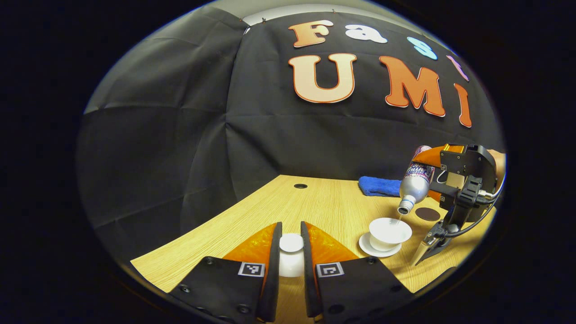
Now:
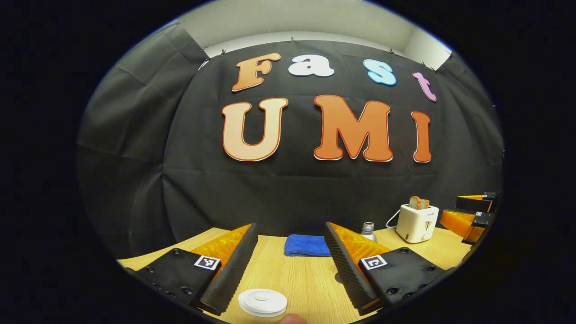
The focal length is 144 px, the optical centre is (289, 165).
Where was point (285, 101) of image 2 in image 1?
[353, 56]
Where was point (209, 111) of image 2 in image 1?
[272, 64]
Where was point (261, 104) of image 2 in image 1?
[330, 57]
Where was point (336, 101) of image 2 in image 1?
[397, 62]
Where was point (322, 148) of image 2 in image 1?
[392, 96]
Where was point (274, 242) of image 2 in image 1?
[347, 185]
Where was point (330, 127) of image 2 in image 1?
[396, 80]
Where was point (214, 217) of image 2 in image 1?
[284, 162]
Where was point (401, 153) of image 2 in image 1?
[450, 114]
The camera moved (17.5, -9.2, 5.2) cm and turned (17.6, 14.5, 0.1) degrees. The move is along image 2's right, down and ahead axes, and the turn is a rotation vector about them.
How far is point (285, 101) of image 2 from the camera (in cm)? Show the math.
Match in image 1: (353, 56)
Lens distortion: too large to triangulate
Depth ≈ 58.3 cm
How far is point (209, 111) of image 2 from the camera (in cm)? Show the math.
Match in image 1: (272, 64)
Lens distortion: too large to triangulate
Depth ≈ 62.3 cm
